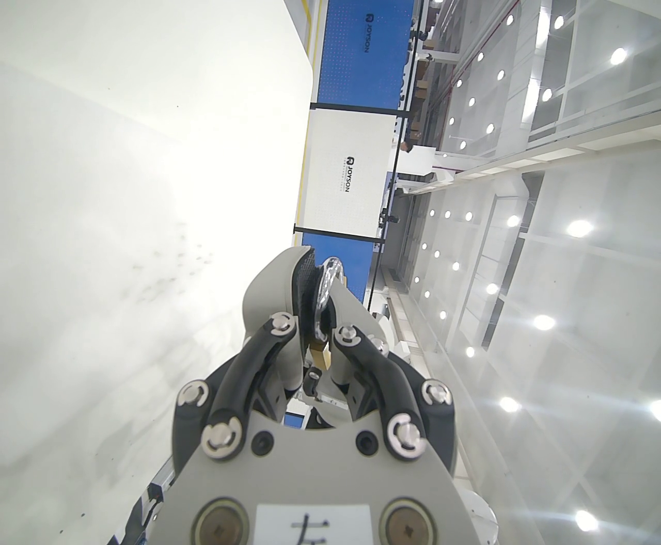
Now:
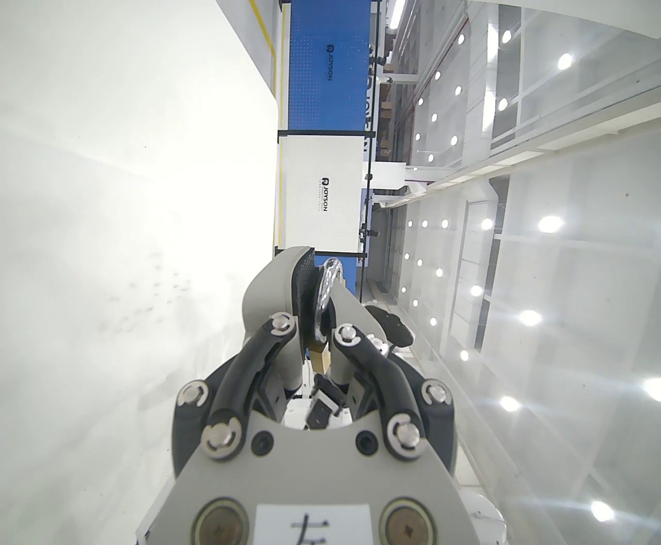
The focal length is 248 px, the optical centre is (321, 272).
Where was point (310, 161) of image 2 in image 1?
[337, 137]
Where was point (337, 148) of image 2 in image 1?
[366, 126]
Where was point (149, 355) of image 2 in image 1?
[169, 325]
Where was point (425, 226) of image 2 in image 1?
[448, 217]
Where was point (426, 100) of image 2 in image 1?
[465, 82]
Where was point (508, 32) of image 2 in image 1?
[561, 18]
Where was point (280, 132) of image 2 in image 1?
[311, 104]
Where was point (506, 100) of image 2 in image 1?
[550, 91]
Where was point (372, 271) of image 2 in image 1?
[387, 258]
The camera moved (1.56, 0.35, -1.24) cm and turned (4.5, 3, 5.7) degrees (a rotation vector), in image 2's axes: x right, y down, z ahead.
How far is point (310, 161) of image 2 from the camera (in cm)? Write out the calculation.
In image 1: (337, 137)
Lens distortion: small
Without the rotation = (337, 137) rotated by (-4.5, -3, -5.7) degrees = (312, 161)
Shift in x = 312 − 310 = 2 px, too small to triangulate
Depth ≈ 285.6 cm
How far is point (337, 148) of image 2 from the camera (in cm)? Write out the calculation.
In image 1: (366, 126)
Lens distortion: small
Without the rotation = (366, 126) rotated by (-4.5, -3, -5.7) degrees = (338, 149)
Shift in x = 338 − 337 = 1 px, too small to triangulate
Depth ≈ 279.5 cm
